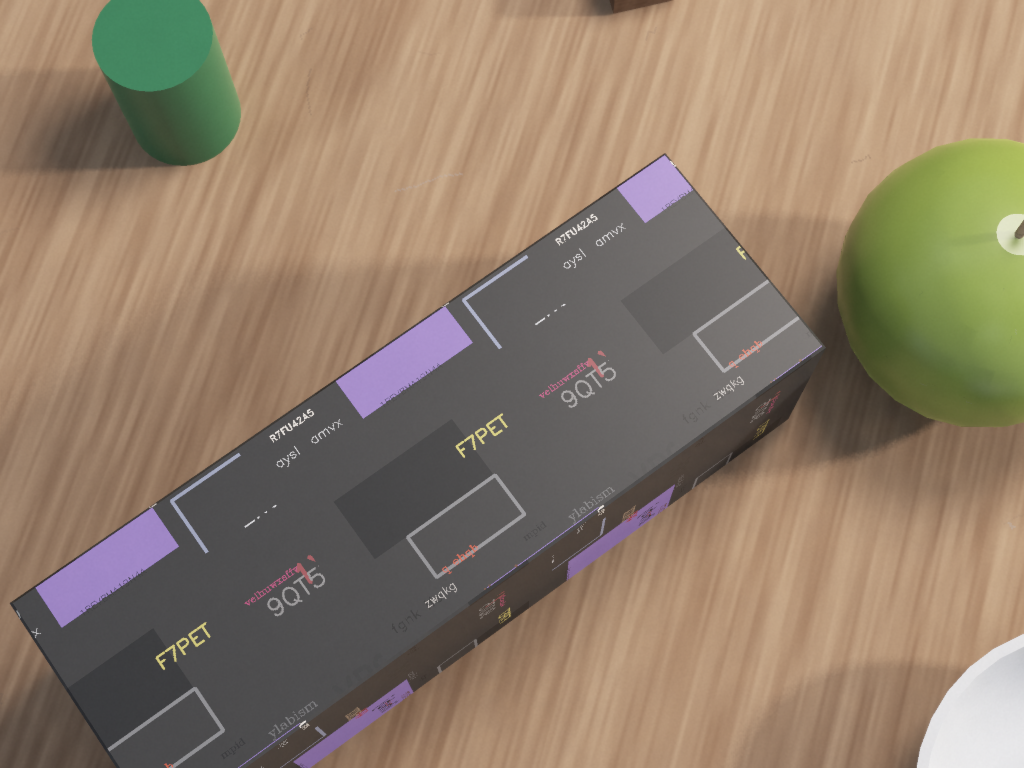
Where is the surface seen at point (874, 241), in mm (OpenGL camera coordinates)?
(98, 39, -474)

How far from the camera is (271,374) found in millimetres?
526

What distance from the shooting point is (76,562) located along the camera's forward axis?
1.438ft

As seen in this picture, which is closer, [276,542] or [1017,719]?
[276,542]

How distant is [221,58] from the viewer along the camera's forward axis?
0.515 m

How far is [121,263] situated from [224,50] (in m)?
0.078

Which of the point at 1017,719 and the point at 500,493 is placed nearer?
the point at 500,493

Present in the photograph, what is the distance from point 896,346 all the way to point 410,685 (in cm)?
16.2

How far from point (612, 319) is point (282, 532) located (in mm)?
101

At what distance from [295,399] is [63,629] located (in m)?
0.116

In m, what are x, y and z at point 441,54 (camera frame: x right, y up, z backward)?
(-0.022, 0.105, -0.556)

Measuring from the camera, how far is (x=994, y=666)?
0.474m

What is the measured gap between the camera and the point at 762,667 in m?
0.499

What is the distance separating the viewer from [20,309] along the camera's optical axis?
53.3cm

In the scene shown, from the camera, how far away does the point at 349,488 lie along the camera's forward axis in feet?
1.454

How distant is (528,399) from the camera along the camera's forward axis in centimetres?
45.0

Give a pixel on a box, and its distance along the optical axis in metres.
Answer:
[428,491], 0.443 metres

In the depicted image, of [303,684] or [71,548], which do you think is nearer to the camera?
[303,684]
